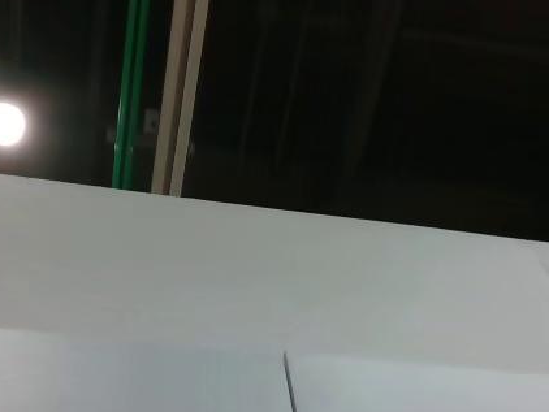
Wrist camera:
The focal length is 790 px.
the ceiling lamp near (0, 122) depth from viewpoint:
2.34 m
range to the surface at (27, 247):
0.92 m
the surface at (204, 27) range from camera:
2.24 m
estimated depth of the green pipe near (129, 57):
2.27 m
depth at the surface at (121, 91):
2.33 m
